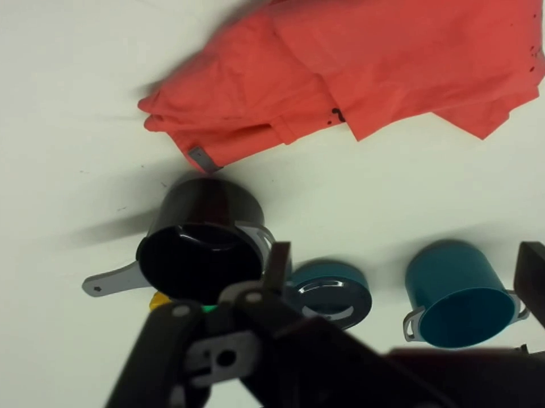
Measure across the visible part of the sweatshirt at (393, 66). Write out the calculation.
Actual size ≈ 31.6 cm
Opposite edges: (148, 95), (542, 50)
Apparent size = √((542 − 148)² + (95 − 50)²) = 397 px
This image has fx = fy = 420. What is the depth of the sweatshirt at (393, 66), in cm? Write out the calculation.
Depth = focal length × actual size / apparent size = 420 × 31.6 / 397 = 33.4 cm
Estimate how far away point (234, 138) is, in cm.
38.5
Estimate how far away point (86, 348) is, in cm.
58.2
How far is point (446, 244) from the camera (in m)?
0.509
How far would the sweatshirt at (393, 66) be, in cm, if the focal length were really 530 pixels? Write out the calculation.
Depth = focal length × actual size / apparent size = 530 × 31.6 / 397 = 42.2 cm
